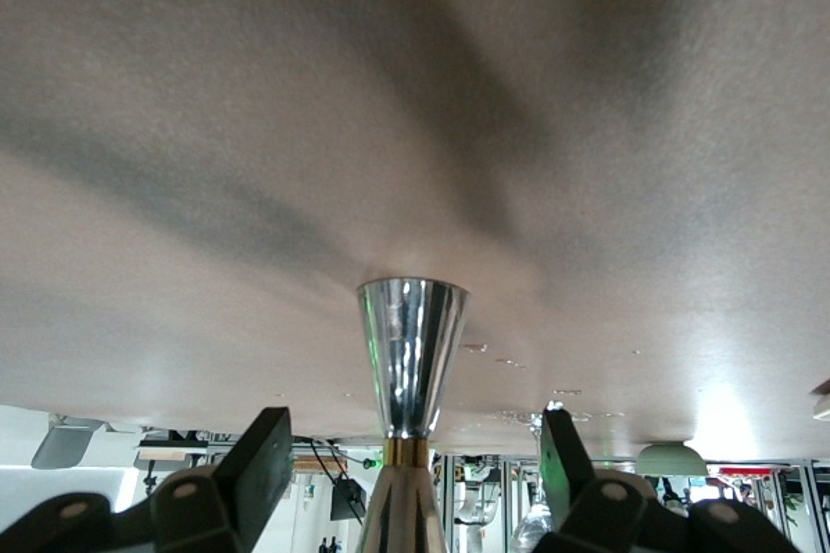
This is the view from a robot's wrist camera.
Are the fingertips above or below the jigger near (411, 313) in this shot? Below.
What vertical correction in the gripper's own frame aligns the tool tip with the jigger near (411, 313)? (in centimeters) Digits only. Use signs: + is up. 4
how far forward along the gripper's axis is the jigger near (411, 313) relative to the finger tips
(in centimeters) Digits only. 1
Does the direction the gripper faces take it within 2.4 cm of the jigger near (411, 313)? No.
